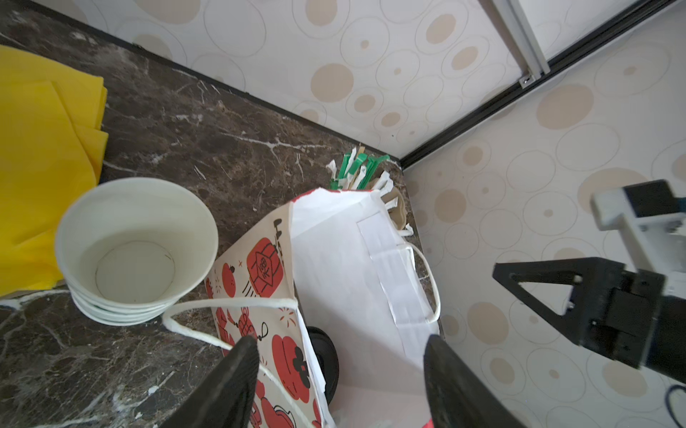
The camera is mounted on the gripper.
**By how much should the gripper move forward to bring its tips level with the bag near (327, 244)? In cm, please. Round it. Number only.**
21

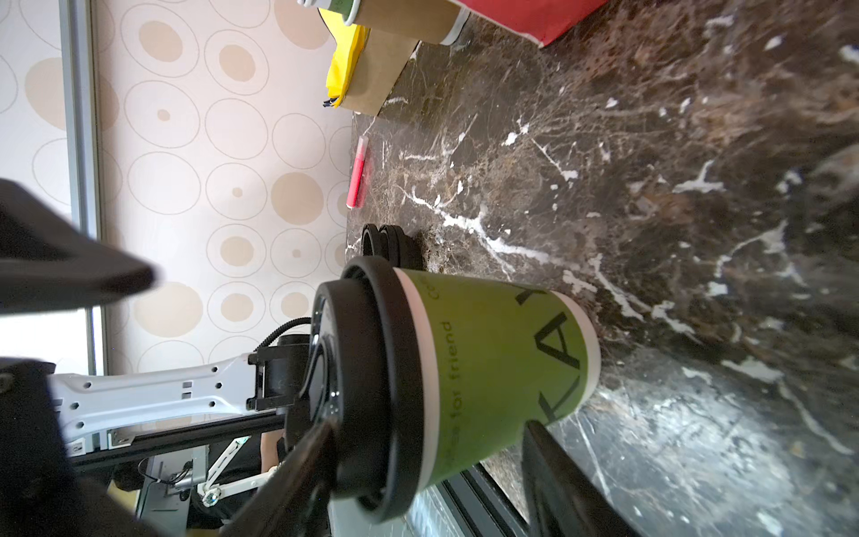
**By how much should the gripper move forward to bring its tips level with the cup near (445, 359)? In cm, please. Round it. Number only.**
1

